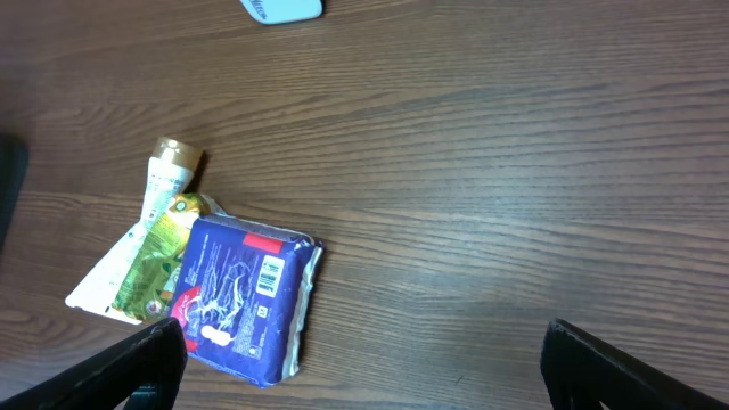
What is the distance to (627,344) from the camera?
0.278 m

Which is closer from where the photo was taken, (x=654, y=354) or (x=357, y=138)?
(x=654, y=354)

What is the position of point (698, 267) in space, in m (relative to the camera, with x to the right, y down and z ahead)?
(0.252, 0.048, 0.273)

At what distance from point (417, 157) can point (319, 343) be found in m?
0.200

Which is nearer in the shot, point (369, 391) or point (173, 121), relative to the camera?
point (369, 391)

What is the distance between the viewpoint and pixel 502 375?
0.300 m

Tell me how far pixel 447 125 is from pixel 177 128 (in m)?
0.326

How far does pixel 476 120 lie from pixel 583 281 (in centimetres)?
16.4

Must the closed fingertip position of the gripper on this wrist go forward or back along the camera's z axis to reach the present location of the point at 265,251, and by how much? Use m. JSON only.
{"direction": "forward", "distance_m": 0.228}

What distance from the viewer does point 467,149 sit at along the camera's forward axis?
340 mm

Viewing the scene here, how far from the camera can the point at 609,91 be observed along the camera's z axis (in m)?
0.311

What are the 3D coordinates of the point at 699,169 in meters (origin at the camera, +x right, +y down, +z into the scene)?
(0.262, -0.026, 0.283)

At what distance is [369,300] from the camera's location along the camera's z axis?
1.130 feet

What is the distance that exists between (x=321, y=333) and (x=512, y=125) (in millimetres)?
261

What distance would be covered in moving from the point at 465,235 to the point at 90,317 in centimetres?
45.3

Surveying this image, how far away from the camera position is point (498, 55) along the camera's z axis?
1.136 ft

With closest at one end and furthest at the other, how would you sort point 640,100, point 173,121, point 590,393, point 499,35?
point 590,393, point 640,100, point 499,35, point 173,121

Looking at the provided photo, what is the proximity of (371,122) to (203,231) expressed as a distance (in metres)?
0.195

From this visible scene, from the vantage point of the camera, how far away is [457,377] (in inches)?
12.22

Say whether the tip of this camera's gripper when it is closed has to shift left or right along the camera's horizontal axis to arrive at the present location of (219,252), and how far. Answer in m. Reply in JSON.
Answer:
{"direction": "left", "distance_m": 0.129}

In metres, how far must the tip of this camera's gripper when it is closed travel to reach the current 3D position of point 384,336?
0.256

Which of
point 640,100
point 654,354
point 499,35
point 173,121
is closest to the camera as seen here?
point 654,354

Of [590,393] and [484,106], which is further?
[484,106]

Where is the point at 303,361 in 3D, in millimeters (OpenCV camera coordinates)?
(-55, 152, 354)

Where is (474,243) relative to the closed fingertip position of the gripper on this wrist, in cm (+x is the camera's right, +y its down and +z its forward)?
(10.0, 0.0, 23.0)

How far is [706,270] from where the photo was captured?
0.271 metres

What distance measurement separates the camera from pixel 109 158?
1.577 feet
